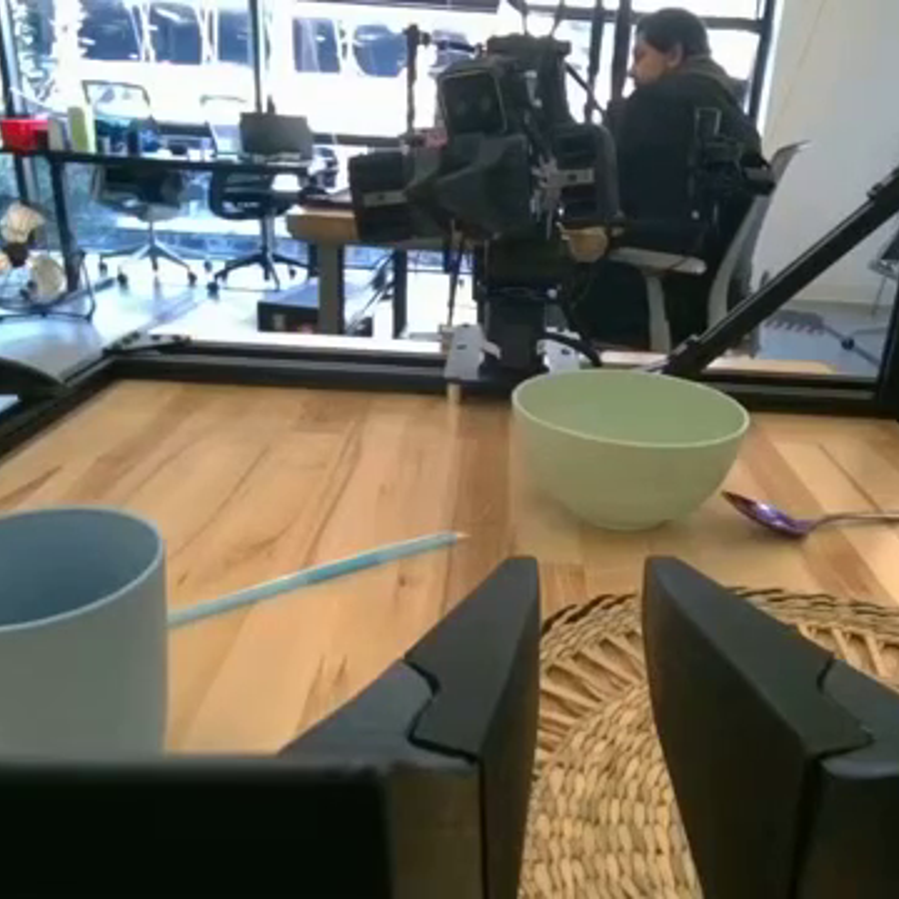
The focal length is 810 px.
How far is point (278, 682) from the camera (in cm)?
37.3
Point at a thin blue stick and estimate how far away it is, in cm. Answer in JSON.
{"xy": [398, 550], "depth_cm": 48.8}
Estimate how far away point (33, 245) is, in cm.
424.6
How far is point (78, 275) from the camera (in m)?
4.371
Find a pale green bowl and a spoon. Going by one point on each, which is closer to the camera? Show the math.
Pale green bowl: at (630, 465), depth ≈ 47.9 cm
Spoon: at (770, 515), depth ≈ 54.6 cm
Comparison: 47.9 < 54.6
Closer: pale green bowl
